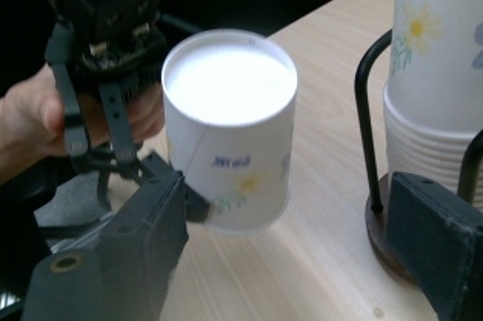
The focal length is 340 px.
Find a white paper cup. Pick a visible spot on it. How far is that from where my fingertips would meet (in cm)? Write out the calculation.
Where the fingertips would meet: at (282, 191), depth ≈ 11.2 cm
White paper cup: at (228, 72), depth ≈ 13.5 cm
Forward = object depth − fingertip depth = 13.5 − 11.2 = 2.3 cm
Right of the fingertips ≈ -2.0 cm
Down from the fingertips ≈ -4.6 cm
Total distance = √(forward² + right² + down²) = √(2.3² + (-2.0)² + (-4.6)²) = 5.5 cm
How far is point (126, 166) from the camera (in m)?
0.16
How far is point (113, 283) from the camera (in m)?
0.07
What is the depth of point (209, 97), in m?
0.13
